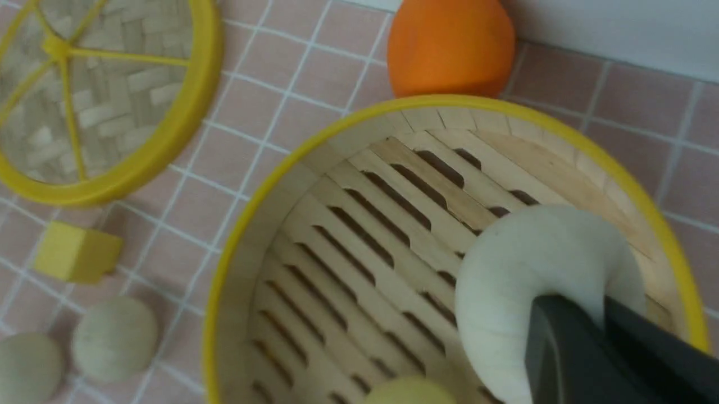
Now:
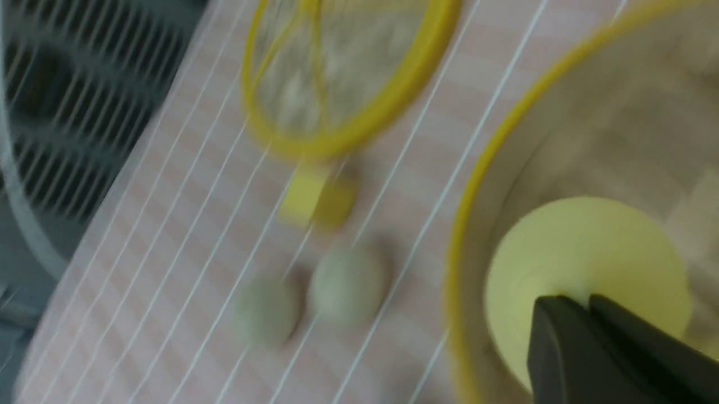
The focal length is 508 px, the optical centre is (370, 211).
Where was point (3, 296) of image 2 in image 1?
out of view
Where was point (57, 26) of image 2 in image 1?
out of view
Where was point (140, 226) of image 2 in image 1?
out of view
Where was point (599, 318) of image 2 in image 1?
on the gripper
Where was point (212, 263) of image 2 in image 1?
out of view
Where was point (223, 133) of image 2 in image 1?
out of view
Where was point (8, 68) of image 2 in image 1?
out of view
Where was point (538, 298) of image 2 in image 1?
on the gripper
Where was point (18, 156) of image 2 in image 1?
out of view
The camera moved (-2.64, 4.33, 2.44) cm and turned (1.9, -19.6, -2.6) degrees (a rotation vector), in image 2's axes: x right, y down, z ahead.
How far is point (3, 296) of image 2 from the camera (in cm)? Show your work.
In image 1: out of view, so can't triangulate
Depth ≈ 73.7 cm
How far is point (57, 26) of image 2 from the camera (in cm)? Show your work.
In image 1: out of view, so can't triangulate
Depth ≈ 61.2 cm
